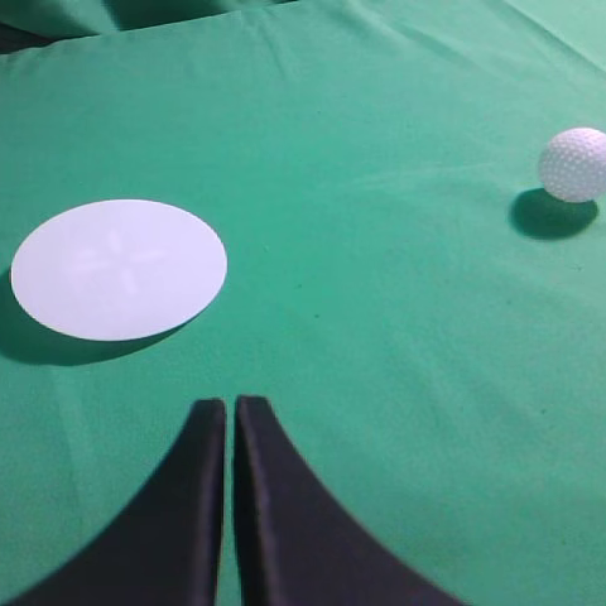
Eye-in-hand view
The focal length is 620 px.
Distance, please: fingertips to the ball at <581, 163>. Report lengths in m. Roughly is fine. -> 0.29 m
